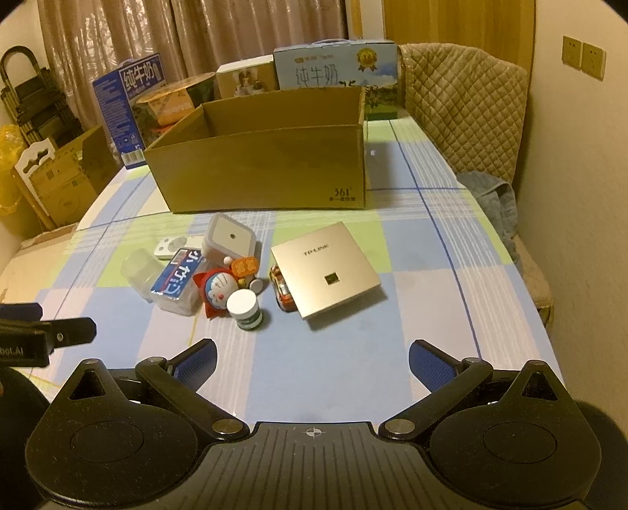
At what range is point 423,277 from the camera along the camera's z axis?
0.316 m

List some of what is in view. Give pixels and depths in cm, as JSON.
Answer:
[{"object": "cardboard box", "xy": [267, 157], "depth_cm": 36.3}, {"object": "table", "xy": [431, 274], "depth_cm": 31.7}, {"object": "toy car", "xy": [282, 288], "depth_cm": 30.4}, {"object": "jar", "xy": [243, 310], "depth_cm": 27.6}, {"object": "flat router", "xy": [325, 274], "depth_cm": 29.2}]

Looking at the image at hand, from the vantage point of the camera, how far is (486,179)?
2.440 feet

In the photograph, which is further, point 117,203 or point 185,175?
point 117,203

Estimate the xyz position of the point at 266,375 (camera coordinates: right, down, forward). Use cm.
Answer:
(-4.4, 9.7, 26.1)

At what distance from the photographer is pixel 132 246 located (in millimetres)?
426

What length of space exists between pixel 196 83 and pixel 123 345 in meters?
0.536

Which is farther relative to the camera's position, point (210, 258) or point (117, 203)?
point (117, 203)

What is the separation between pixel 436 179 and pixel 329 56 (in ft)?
1.164

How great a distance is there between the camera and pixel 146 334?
0.999 feet

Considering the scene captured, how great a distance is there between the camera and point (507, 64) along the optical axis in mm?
537

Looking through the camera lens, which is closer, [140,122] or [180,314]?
[180,314]

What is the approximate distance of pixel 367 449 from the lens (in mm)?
50

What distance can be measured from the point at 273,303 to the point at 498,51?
36.52 inches

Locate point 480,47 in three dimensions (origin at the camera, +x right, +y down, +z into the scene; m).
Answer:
(0.475, -0.641, 0.548)

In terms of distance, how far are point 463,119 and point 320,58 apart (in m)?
0.445

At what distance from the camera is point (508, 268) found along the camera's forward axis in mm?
304

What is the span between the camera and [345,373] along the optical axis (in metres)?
0.254
